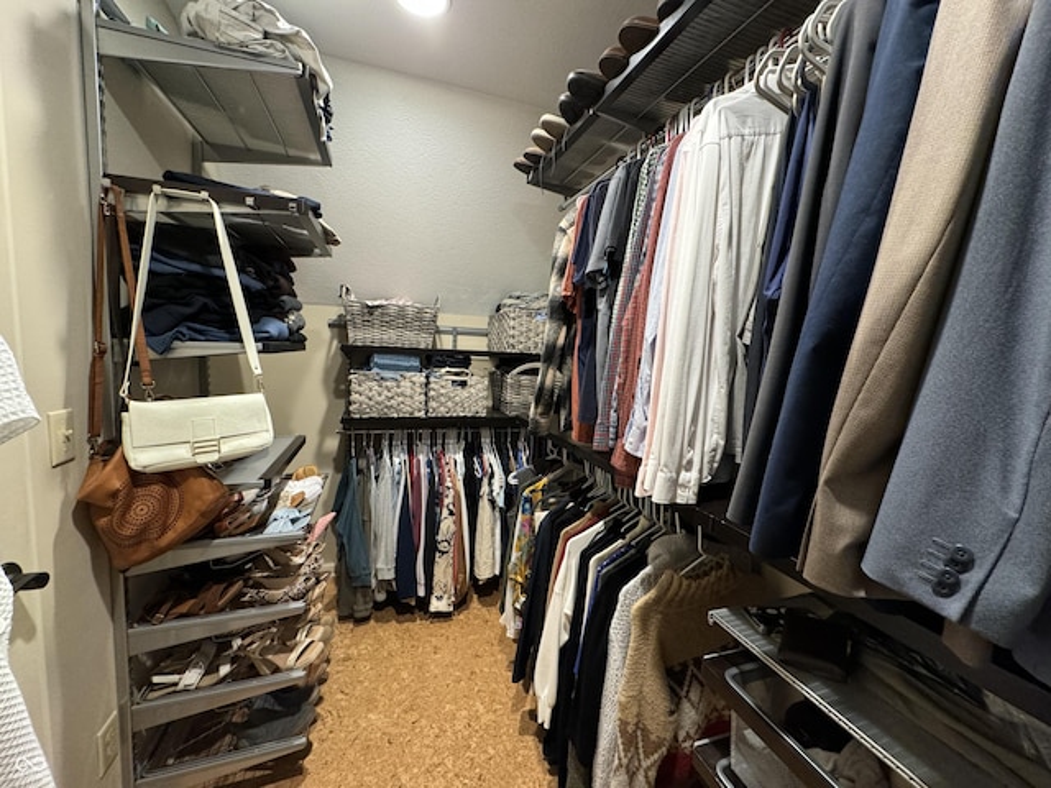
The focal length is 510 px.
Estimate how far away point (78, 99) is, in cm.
95.8
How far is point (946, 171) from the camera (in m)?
0.493
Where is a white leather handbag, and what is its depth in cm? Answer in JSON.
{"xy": [192, 416], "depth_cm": 97.9}
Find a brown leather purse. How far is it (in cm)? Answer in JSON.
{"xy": [107, 476], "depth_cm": 94.4}
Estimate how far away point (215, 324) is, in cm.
113.3
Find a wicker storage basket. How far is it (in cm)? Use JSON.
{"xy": [388, 322], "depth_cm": 182.5}
